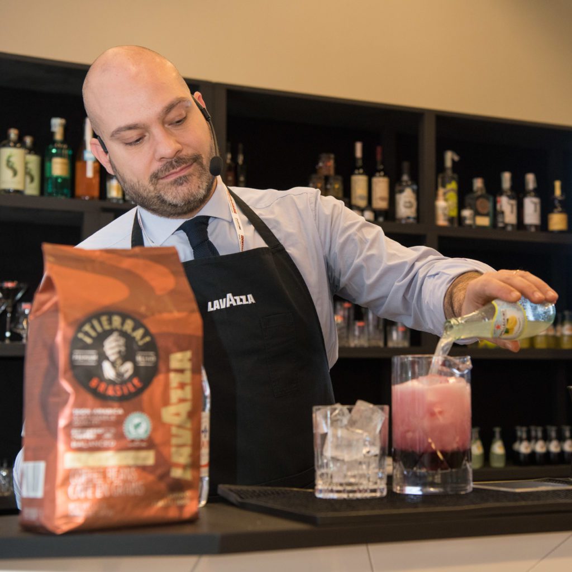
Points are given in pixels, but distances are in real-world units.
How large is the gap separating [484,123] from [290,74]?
2.80 ft

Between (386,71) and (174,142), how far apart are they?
6.73ft

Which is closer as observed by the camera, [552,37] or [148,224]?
[148,224]

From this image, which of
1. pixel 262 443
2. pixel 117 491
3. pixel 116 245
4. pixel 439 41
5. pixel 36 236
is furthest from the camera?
pixel 439 41

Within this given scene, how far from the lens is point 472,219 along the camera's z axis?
3.38 metres

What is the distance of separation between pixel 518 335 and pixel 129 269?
1.90 ft

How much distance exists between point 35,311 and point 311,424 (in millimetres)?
774

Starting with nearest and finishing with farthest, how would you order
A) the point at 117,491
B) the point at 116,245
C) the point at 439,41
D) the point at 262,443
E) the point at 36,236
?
the point at 117,491 → the point at 262,443 → the point at 116,245 → the point at 36,236 → the point at 439,41

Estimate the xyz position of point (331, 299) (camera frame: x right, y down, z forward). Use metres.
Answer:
(0.10, 0.03, 1.75)

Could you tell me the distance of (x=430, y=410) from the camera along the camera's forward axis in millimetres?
960

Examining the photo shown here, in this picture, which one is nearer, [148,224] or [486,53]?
[148,224]

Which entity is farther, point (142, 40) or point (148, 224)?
point (142, 40)

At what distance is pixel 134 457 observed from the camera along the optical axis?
774 millimetres

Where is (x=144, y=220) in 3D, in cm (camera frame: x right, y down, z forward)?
(-30, -14, 168)

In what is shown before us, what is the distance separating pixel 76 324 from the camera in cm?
78

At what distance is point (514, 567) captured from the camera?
841mm

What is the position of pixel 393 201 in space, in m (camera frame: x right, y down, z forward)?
(0.45, -0.35, 3.30)

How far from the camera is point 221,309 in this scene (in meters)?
1.48

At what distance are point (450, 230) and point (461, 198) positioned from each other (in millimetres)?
572

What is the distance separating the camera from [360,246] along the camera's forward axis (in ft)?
5.51

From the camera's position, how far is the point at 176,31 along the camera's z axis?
303 cm

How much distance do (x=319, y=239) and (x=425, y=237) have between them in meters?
1.49

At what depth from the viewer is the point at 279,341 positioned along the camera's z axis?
1.51 metres
